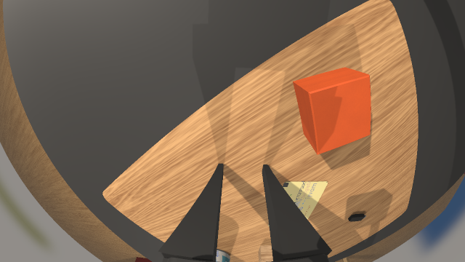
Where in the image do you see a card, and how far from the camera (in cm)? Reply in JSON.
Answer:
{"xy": [305, 194], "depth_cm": 17.9}

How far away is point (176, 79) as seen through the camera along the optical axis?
12.7cm

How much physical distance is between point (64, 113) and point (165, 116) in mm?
147

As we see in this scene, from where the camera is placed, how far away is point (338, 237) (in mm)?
239

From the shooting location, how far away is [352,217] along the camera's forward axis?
0.657ft

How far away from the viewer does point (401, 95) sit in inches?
4.75

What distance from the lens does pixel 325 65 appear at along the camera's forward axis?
117 mm

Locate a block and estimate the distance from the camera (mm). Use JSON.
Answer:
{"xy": [334, 107], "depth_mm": 97}

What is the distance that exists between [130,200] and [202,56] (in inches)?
8.02

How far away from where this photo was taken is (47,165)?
112.1cm

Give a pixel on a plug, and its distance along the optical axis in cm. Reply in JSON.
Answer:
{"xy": [357, 217], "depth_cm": 20.0}

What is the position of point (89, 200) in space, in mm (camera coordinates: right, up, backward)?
(-247, -120, -214)

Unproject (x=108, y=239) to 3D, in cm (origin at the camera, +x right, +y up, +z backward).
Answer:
(-173.9, -151.5, -168.8)

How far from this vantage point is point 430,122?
131mm

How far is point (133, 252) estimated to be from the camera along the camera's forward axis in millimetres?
1790
